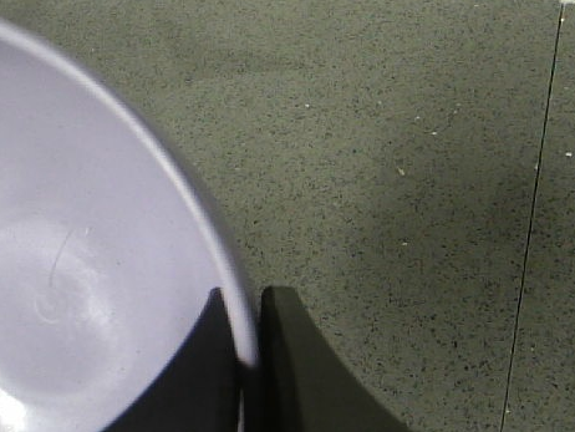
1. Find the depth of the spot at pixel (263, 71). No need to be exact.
0.54 m
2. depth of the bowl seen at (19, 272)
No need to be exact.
0.16 m
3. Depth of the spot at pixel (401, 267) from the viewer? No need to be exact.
0.42 m
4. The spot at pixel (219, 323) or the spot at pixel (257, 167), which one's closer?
the spot at pixel (219, 323)
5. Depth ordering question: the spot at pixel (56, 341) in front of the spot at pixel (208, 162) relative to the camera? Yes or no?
yes
